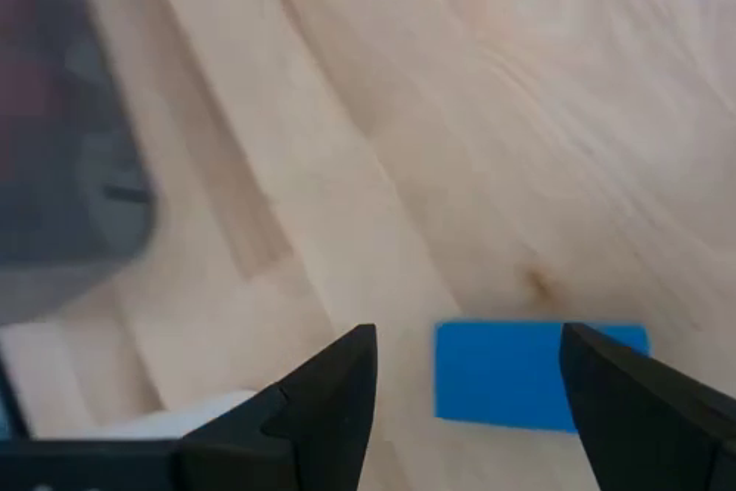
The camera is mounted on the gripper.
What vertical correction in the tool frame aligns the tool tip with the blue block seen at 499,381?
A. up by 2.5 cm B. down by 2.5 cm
B

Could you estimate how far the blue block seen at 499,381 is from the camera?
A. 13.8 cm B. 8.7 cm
A

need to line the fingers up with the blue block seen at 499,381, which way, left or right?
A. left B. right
B

